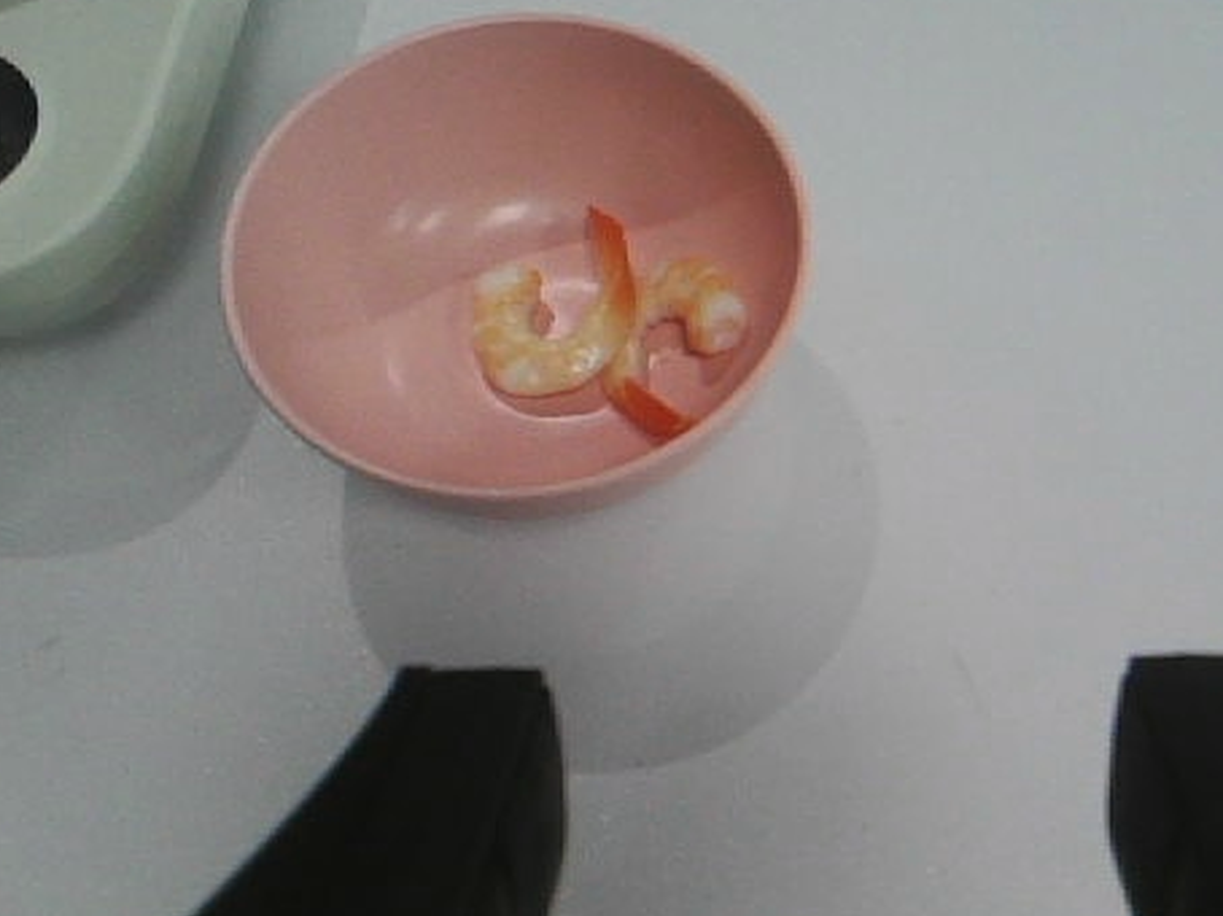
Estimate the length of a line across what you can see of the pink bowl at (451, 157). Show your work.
Physical size ≈ 13.1 cm
Edges: (224, 261), (804, 261)
Apparent size = 804 - 224 = 580 px
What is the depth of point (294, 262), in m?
0.321
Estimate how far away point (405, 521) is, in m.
0.340
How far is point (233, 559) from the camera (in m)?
0.333
